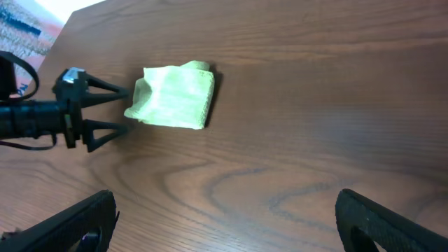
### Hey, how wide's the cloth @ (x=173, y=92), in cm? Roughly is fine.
11 cm

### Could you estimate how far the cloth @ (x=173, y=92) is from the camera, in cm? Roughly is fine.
41 cm

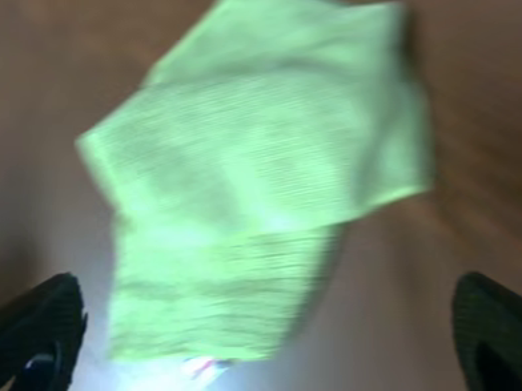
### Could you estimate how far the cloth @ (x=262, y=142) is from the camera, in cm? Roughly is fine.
25 cm

